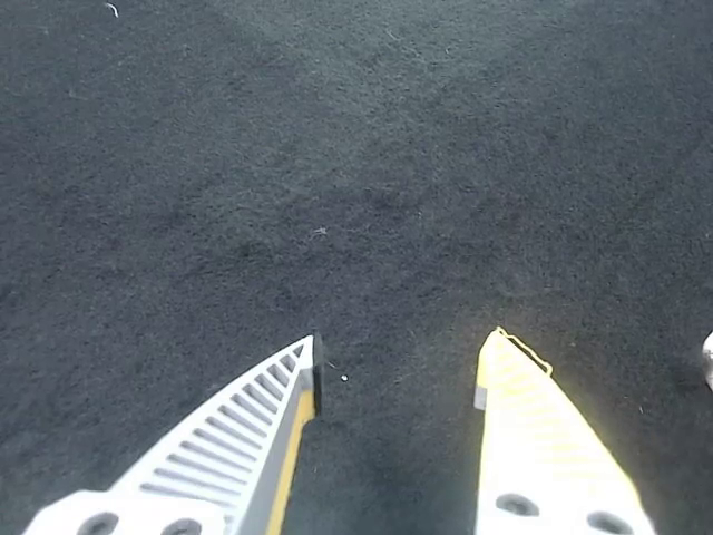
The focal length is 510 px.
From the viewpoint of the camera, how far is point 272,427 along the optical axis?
9.7 centimetres

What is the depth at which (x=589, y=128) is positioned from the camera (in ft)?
0.820

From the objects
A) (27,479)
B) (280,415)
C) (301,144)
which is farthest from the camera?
(301,144)

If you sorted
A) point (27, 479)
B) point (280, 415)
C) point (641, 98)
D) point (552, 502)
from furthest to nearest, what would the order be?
point (641, 98), point (27, 479), point (280, 415), point (552, 502)

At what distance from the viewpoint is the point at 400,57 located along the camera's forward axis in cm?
25.4

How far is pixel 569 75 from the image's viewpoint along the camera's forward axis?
0.266 m

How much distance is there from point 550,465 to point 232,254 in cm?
13.5

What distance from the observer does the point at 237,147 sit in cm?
21.4

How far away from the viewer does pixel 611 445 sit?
17.7 cm

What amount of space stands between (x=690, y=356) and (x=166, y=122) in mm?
231

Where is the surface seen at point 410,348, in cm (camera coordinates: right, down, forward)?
(2.4, 3.2, 18.3)

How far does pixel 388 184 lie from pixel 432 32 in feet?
0.342

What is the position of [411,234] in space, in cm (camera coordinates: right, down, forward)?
(2.7, -1.1, 20.6)

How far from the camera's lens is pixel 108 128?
209 mm

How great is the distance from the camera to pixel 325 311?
0.607 ft

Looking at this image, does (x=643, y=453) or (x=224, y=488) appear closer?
(x=224, y=488)

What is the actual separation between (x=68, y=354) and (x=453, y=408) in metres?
0.130

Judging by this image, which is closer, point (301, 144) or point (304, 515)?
point (304, 515)

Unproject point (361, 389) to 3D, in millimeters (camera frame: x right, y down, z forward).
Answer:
(6, 44, 174)

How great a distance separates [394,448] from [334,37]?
195 millimetres

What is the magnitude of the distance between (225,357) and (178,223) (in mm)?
56

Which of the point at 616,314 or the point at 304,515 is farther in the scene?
the point at 616,314

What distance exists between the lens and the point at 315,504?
155 millimetres
